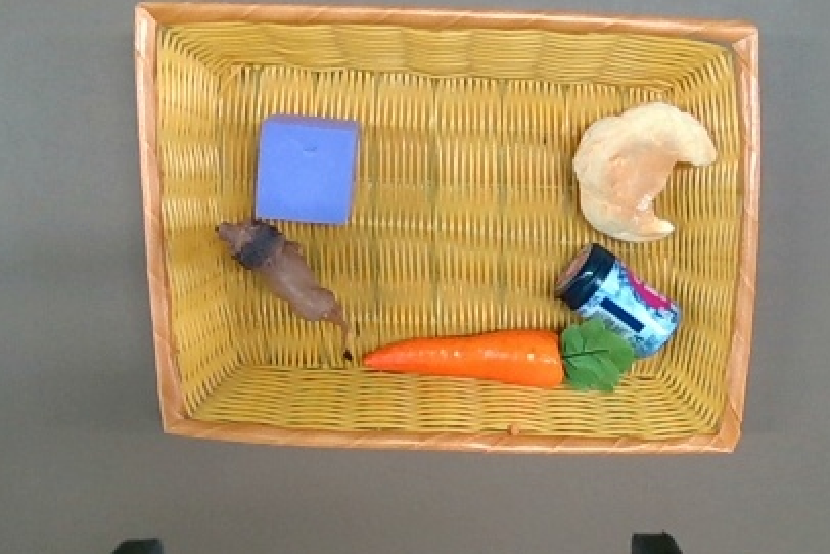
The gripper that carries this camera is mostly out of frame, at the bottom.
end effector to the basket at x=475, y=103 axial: 40 cm
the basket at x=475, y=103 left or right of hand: Right
